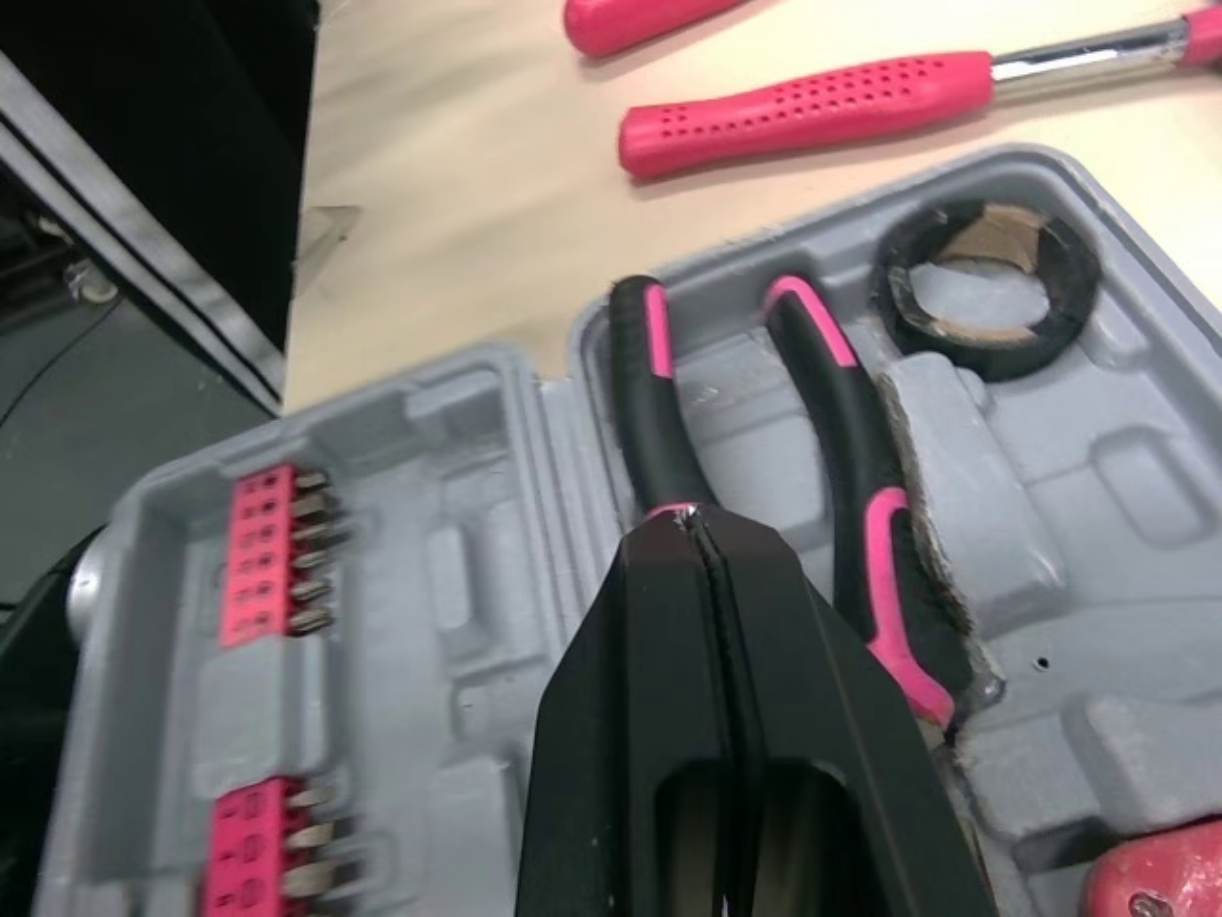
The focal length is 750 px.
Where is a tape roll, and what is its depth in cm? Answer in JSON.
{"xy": [1020, 237], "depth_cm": 17.1}
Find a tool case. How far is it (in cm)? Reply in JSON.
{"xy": [478, 472], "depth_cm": 18.7}
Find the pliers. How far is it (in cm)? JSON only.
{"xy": [884, 597], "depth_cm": 12.8}
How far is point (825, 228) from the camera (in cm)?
17.8
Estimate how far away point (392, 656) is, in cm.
16.7
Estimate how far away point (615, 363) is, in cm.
16.9
